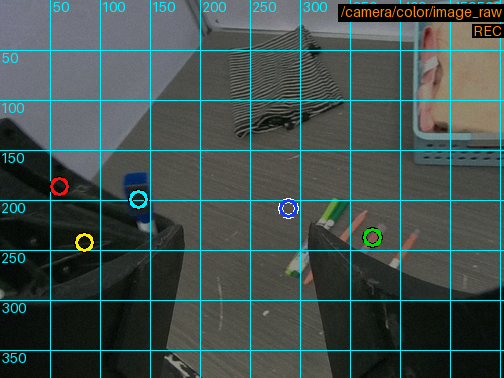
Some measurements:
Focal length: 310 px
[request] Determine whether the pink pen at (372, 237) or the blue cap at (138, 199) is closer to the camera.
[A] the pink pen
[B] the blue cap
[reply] B
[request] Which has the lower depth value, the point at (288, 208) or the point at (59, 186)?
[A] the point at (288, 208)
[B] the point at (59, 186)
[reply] B
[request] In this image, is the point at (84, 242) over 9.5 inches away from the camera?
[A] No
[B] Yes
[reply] A
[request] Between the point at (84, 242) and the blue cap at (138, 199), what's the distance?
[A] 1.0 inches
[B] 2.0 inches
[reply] B
